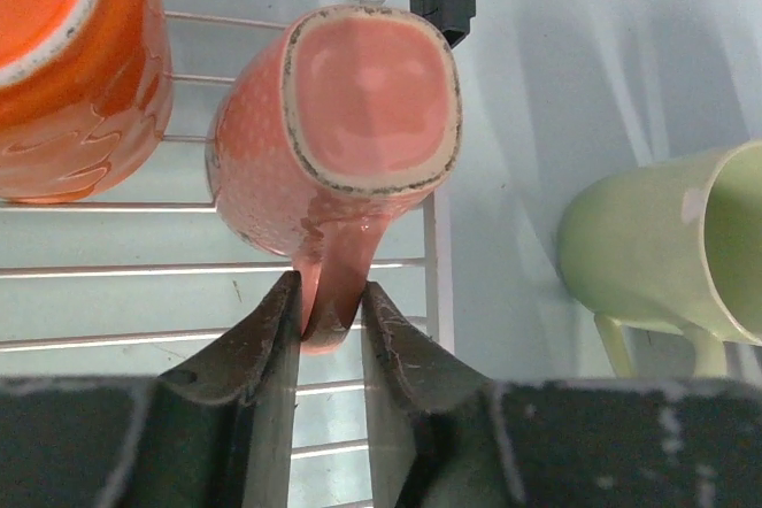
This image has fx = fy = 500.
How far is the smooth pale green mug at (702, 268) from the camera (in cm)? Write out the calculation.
Actual size ≈ 8.1 cm
Opposite edges: (675, 159), (720, 341)
Size in pixels = sqrt((720 - 675)^2 + (341 - 159)^2) = 187 px
Depth = focal length * actual size / size in pixels = 500 * 8.1 / 187 = 21.7 cm
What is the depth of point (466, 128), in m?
0.27
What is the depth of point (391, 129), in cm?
9.3
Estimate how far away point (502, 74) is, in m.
0.28
